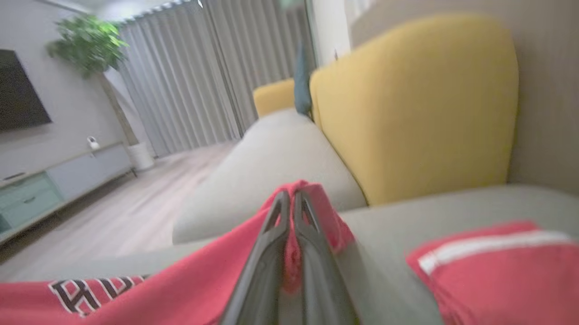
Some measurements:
The nearer to the camera, of pixel (217, 63) and pixel (323, 117), is pixel (323, 117).
A straight line from pixel (533, 298) to pixel (323, 117) would be 1.21 m long.
As far as I can tell, pixel (176, 113) is 3.63 m from the camera.
From the lens, pixel (289, 94) is about 2.61 m away.
